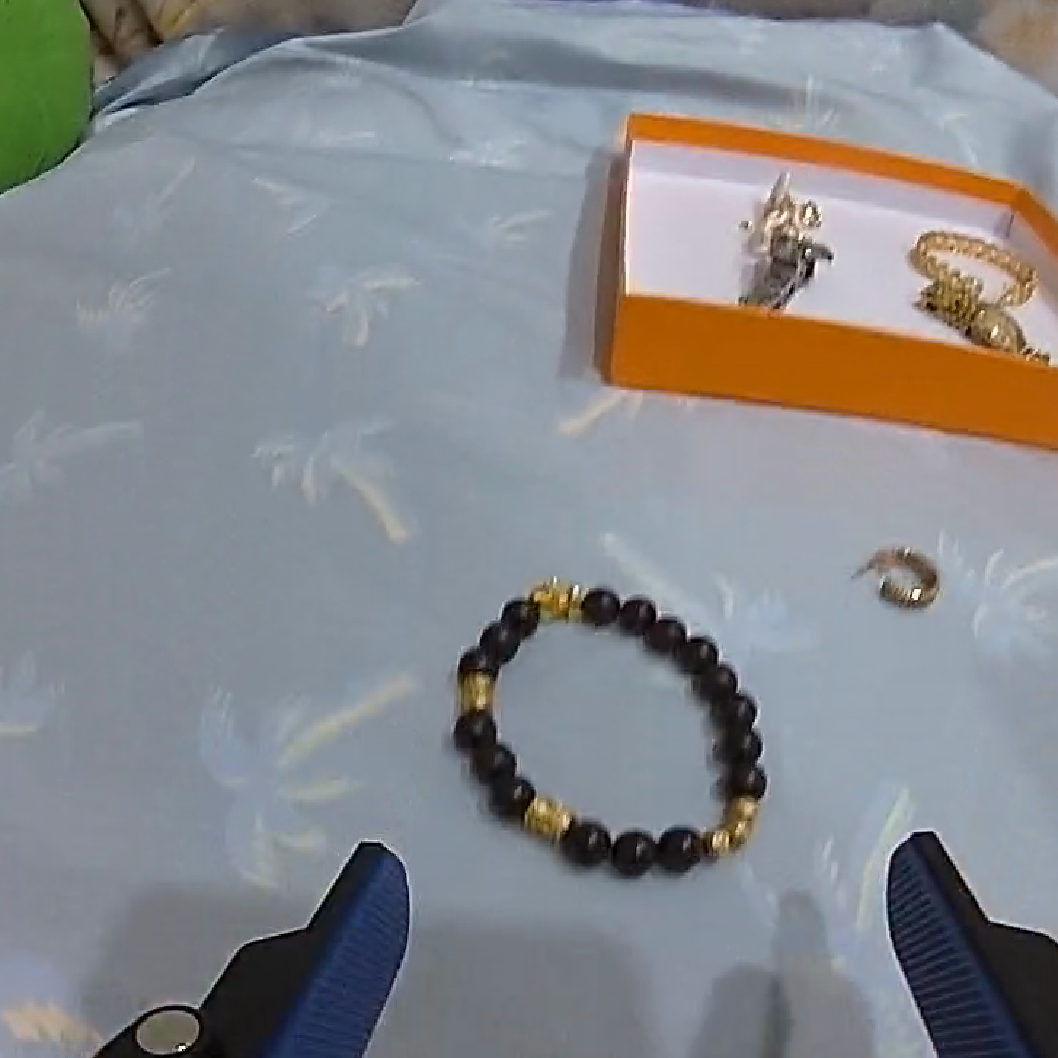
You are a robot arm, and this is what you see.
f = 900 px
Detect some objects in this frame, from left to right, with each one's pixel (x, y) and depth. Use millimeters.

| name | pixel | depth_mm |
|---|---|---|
| gold ring | [908, 579] | 217 |
| gold chain jewelry | [951, 294] | 327 |

